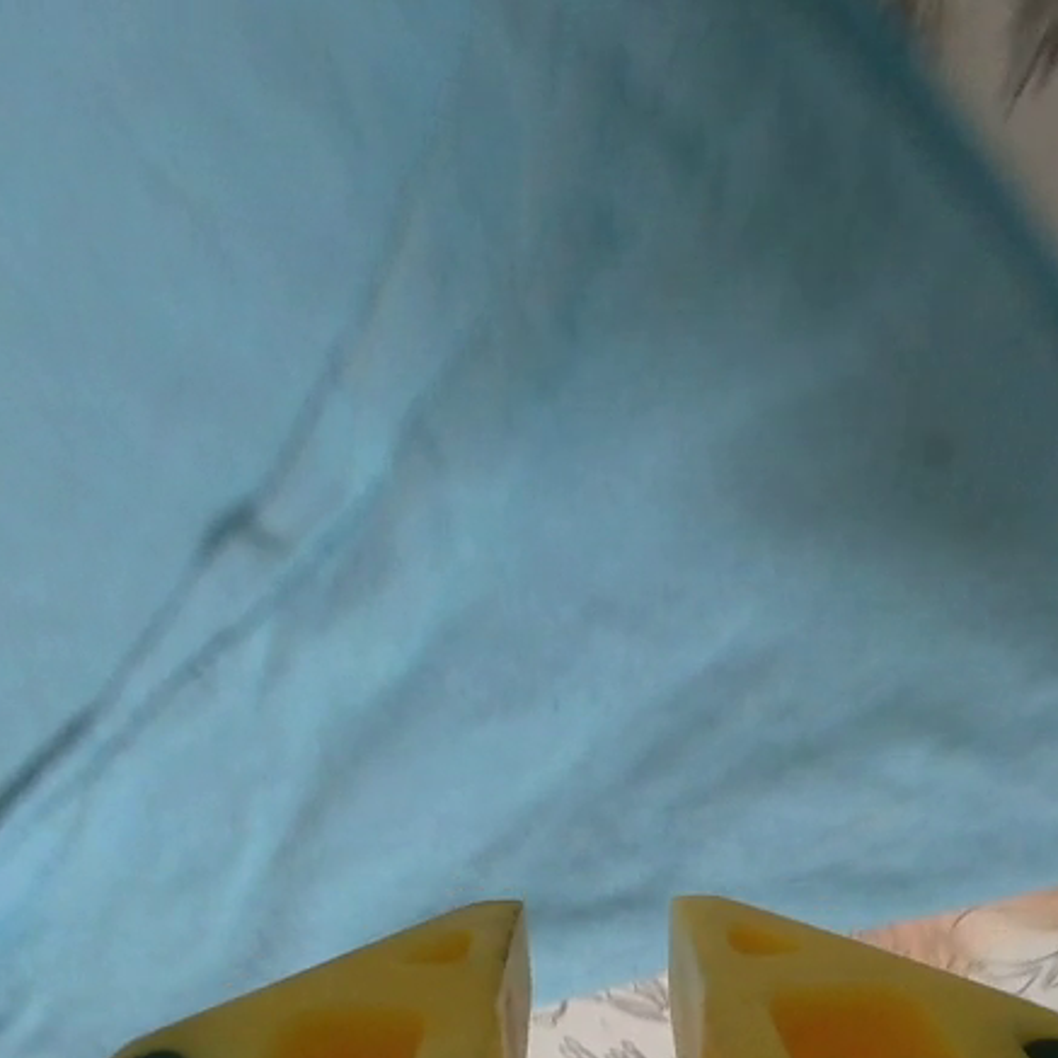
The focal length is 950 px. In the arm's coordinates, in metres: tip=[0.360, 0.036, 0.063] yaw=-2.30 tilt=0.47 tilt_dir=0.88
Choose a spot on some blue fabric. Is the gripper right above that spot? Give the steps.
Blue fabric: at (536, 449)
Going straight down, the gripper lands at: (761, 685)
Gap right in the picture ≈ -0.035 m
Gap up in the picture ≈ 0.030 m
Picture right, in the arm's axes = (cos(yaw), sin(yaw)) = (cos(-2.30), sin(-2.30)) = (-0.666, -0.746)
Picture up, in the arm's axes = (-sin(yaw), cos(yaw)) = (0.746, -0.666)
Move = gap right × picture right + gap up × picture up = -0.035 × (-0.666, -0.746) + 0.030 × (0.746, -0.666) = (0.046, 0.006) m
New position = tip + move = (0.360, 0.036) + (0.046, 0.006) = (0.406, 0.042) m
Distance to move = √(0.046² + 0.006²) = 0.046 m
Lined up (within 0.02 m)? 0.046 ≥ 0.02, so no
